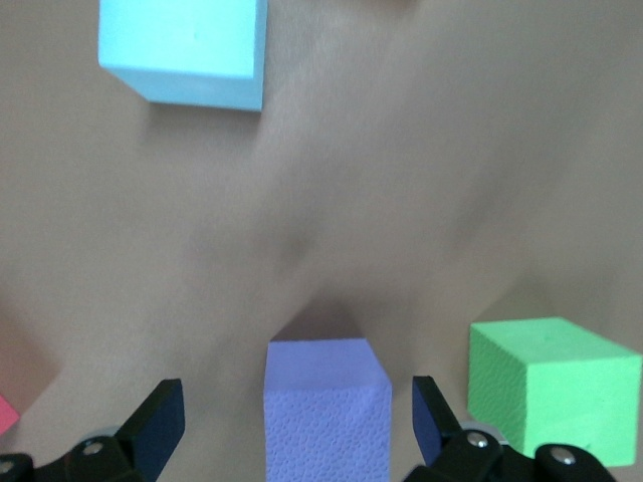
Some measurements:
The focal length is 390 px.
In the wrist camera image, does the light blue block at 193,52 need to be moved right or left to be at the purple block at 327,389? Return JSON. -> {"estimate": "right"}
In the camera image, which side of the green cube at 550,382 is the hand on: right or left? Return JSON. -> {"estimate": "left"}
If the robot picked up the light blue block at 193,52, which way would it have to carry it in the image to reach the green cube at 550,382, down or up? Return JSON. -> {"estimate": "down"}
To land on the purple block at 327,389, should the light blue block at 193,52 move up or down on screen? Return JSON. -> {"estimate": "down"}
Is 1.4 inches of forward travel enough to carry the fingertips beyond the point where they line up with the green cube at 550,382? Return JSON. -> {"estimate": true}
